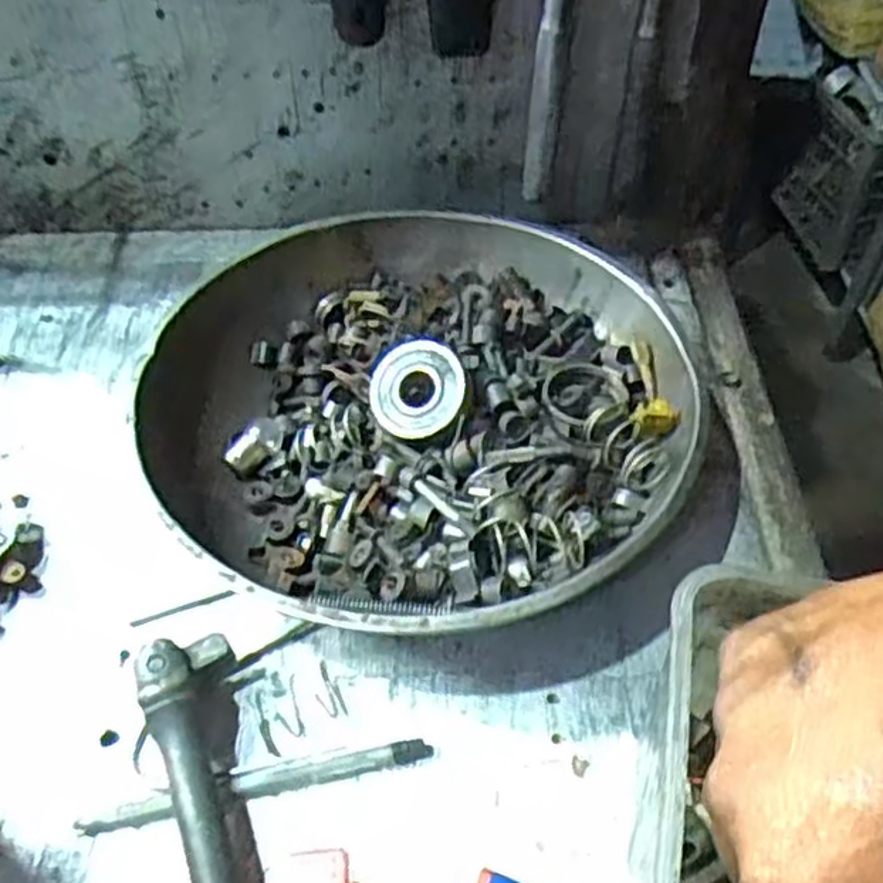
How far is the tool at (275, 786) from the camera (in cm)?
34.5
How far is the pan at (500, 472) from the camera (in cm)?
42.3
